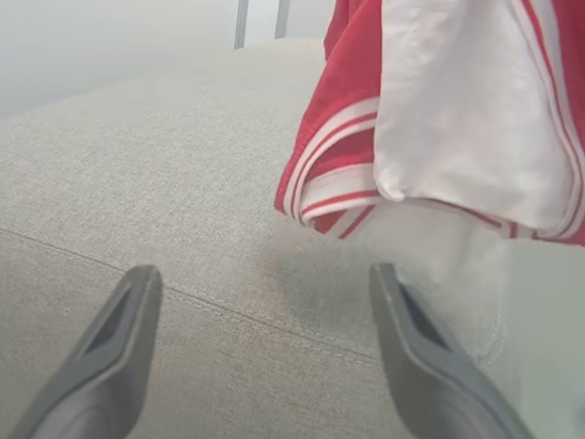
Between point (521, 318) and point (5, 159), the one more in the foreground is point (5, 159).
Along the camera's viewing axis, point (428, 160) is 23.8 cm out.
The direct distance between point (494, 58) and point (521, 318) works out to 84.6 cm.
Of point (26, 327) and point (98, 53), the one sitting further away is point (98, 53).
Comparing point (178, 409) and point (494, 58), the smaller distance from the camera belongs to point (494, 58).
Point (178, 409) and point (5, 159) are 25.6 cm apart.
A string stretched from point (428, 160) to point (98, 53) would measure 98.6 cm.
